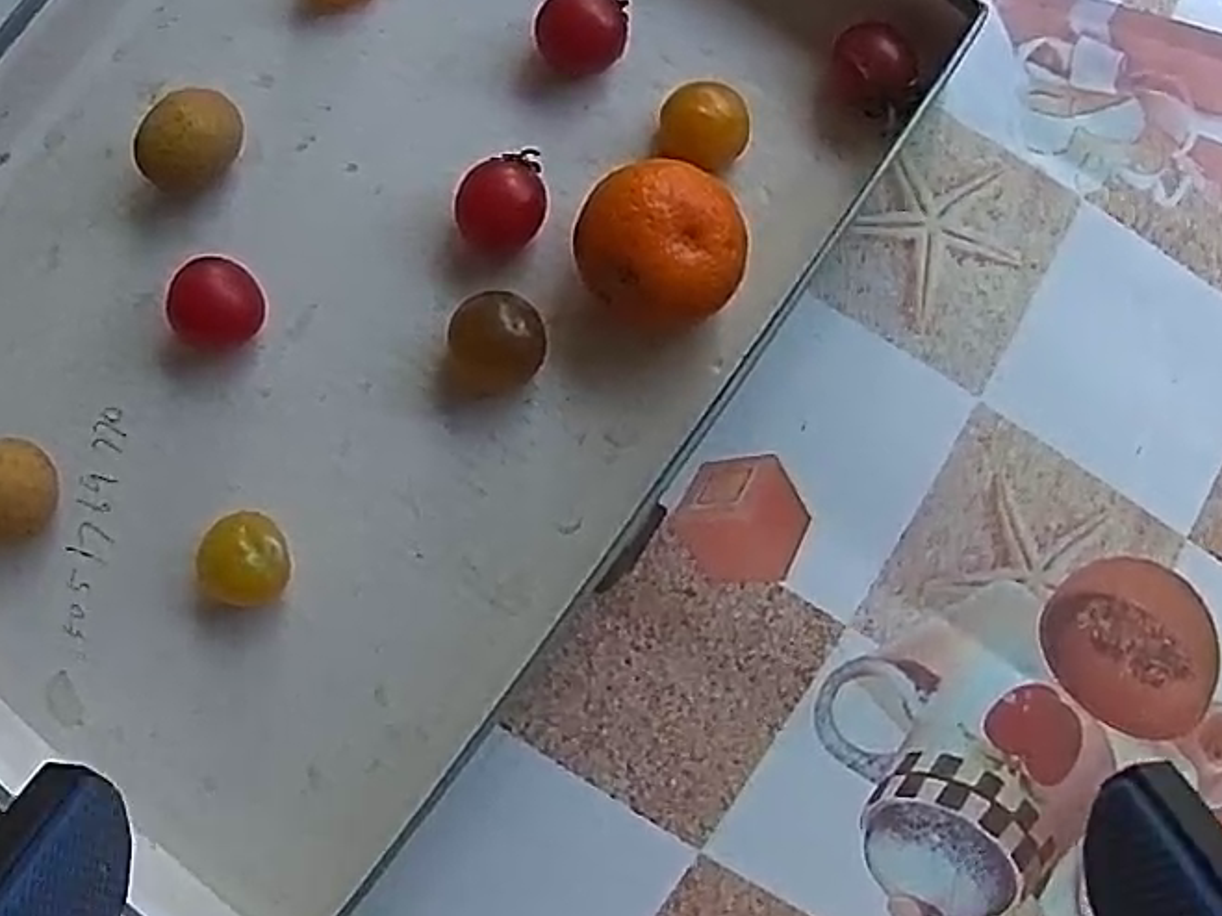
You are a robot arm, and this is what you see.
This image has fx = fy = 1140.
> Which side is the tray at [275, 744] on compared to the orange at [655, 243] in the image, right or left?
[A] left
[B] right
A
> Horizontal position check: is the red tomato at [214, 301] right or left of the orange at [655, 243] in the image?
[A] right
[B] left
B
> The red tomato at [214, 301] doesn't move. Which direction in the frame, up or down, does the tray at [275, 744] have to travel to reach it?
[A] up
[B] down
A
> Does the orange at [655, 243] have a width above 20 millimetres?
[A] Yes
[B] No
A
> quick one: in the image, would the orange at [655, 243] go down or up to get to the tray at [275, 744]?
[A] up
[B] down
B
